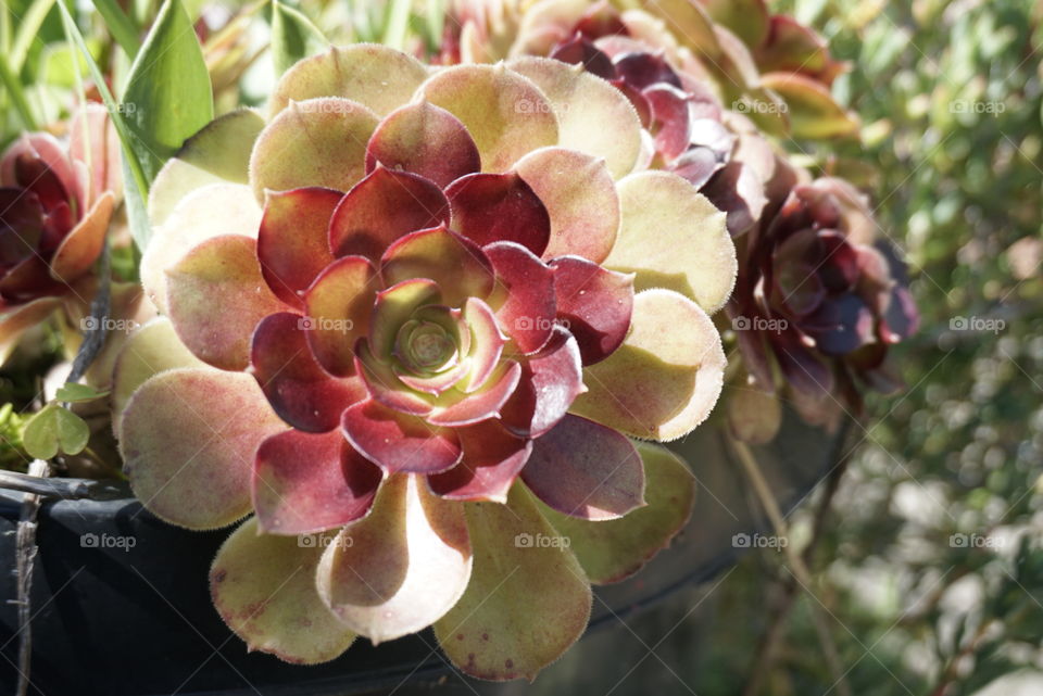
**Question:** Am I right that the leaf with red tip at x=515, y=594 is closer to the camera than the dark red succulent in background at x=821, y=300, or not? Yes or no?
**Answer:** yes

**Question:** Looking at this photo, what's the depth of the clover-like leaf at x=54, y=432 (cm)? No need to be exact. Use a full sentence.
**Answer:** The estimated depth of the clover-like leaf at x=54, y=432 from the camera is 34 cm.

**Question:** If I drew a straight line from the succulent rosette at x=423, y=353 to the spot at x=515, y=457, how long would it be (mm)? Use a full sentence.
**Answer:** The succulent rosette at x=423, y=353 and the spot at x=515, y=457 are 37 mm apart.

